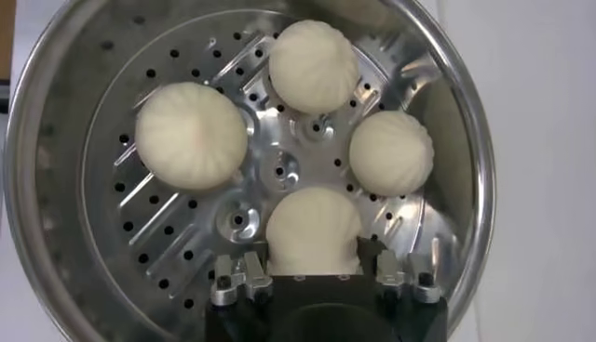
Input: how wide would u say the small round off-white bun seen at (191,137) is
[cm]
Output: 7.2 centimetres.
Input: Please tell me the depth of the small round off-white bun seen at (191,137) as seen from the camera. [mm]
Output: 192 millimetres.
